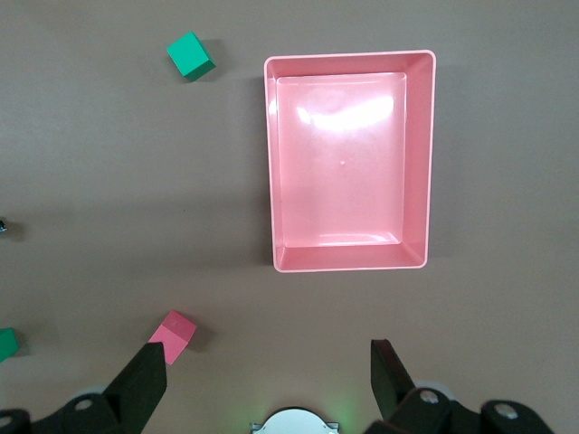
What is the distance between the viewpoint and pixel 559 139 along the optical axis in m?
0.596

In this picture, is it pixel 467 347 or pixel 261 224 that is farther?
pixel 467 347

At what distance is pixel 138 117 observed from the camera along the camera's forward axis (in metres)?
0.605

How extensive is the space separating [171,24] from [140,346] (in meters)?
0.606

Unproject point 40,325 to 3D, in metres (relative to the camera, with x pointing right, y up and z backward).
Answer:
(-0.510, -0.218, -0.703)

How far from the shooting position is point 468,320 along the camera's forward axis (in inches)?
26.66

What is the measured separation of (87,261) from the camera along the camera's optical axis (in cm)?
66.9

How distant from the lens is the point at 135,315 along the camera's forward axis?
69.2cm

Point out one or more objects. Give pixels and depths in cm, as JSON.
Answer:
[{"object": "pink bin", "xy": [348, 264], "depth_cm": 57.4}]

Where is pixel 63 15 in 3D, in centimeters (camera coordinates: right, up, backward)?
(-37.4, 33.3, -57.0)

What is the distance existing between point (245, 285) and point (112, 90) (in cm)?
41.7

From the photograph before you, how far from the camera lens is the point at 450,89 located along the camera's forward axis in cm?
58.2

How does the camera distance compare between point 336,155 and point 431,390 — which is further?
point 336,155

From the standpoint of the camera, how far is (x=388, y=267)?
0.560m

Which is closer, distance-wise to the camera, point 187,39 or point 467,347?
point 187,39

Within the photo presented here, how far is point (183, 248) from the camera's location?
2.159 feet

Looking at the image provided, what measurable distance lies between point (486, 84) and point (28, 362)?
1028mm

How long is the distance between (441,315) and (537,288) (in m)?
0.185
